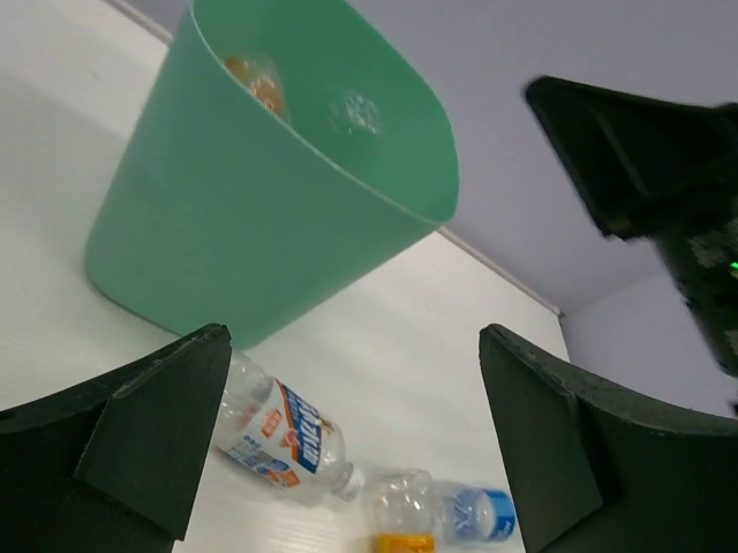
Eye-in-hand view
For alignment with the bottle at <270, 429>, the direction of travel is left.
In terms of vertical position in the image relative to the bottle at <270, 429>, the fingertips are further up.
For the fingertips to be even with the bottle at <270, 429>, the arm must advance 2 inches.
